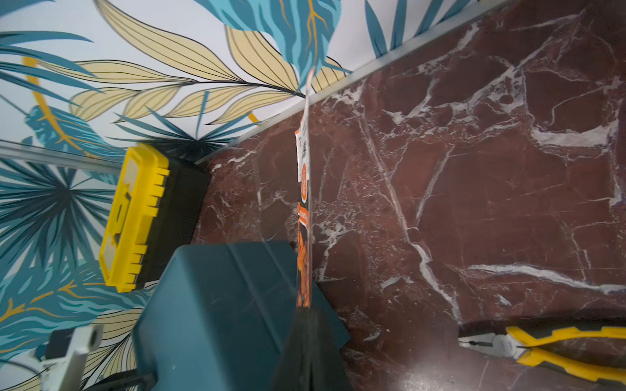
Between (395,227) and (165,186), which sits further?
(165,186)

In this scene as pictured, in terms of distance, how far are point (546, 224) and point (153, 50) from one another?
0.612m

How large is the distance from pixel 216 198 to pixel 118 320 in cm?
48.2

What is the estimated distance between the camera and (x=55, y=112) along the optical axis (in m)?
0.491

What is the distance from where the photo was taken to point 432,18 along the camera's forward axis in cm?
35.9

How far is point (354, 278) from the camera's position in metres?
0.378

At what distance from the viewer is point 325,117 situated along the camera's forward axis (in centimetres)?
45.5

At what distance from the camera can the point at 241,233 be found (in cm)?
56.6

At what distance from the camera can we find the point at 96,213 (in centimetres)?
69.4

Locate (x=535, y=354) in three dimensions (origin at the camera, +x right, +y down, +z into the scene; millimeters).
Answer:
(245, 162, 236)

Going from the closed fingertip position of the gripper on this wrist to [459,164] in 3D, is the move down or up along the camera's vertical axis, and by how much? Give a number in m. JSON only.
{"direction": "up", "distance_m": 0.088}

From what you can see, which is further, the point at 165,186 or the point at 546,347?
the point at 165,186

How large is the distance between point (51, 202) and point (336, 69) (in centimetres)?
84.2

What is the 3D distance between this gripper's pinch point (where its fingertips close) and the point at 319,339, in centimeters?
2.3

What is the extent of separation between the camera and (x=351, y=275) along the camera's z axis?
0.381m

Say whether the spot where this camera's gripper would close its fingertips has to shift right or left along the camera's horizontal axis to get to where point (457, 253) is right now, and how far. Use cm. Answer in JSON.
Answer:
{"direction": "right", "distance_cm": 20.3}

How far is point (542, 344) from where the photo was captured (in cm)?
23.5

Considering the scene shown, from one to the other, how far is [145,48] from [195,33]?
9.6 cm

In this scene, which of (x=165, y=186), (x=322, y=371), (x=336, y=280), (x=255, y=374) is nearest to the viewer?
(x=322, y=371)

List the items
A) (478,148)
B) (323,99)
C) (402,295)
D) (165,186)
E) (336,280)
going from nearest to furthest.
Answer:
1. (478,148)
2. (402,295)
3. (336,280)
4. (323,99)
5. (165,186)

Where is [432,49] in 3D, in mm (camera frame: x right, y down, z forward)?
(200, -213, 351)

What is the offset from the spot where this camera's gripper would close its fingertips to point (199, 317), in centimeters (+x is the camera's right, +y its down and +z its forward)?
(-12.1, 7.9, 14.9)

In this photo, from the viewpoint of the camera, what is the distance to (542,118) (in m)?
0.267

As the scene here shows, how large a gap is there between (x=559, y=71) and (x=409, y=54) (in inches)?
7.41

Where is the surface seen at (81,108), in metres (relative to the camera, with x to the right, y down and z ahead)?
(-0.504, -0.173, 0.488)

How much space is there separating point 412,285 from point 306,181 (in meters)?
0.277

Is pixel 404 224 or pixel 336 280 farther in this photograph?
pixel 336 280
